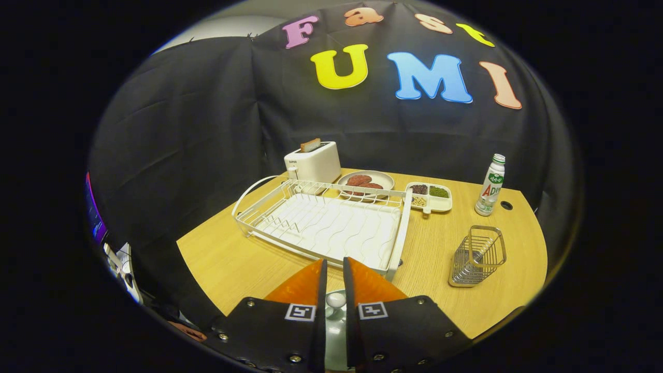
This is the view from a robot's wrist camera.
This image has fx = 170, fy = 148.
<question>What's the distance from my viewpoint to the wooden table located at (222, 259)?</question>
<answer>Somewhere near 34 cm.</answer>
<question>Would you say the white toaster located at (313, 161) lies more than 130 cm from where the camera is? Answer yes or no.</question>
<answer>No</answer>
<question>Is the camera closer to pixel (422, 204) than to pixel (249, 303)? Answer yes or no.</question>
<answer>No</answer>
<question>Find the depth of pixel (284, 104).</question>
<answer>Approximately 79 cm.</answer>
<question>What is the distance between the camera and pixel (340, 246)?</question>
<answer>35 cm or so.</answer>
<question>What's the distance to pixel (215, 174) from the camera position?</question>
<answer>I'd estimate 72 cm.</answer>
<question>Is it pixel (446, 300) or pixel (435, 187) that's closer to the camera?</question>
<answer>I'd say pixel (446, 300).</answer>
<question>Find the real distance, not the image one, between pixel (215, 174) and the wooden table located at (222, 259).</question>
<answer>The distance is about 59 cm.</answer>
